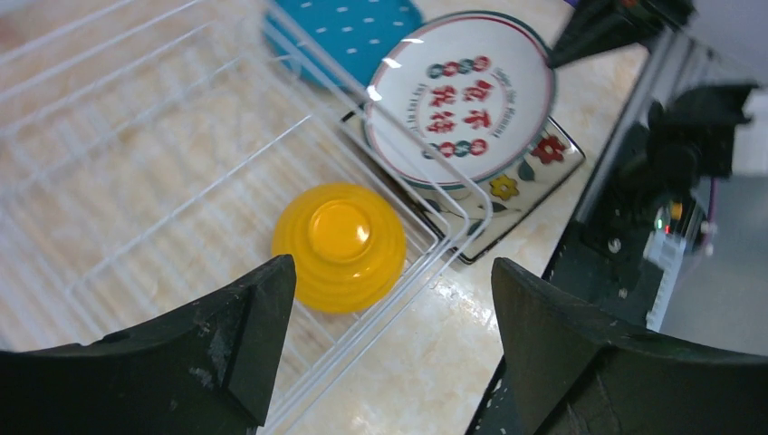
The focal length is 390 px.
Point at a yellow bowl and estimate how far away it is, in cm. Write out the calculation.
Location: (340, 233)
Opposite edges: (310, 189), (372, 303)
Apparent size = sqrt((372 - 310)**2 + (303 - 189)**2) = 130 px
Physical size ~ 11.8 cm
Depth = focal length * physical size / apparent size = 390 * 11.8 / 130 = 35.4 cm
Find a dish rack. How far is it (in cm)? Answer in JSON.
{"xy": [168, 131], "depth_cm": 41.8}
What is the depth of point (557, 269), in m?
0.424
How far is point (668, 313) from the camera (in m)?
0.424
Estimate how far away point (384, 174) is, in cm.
43.5
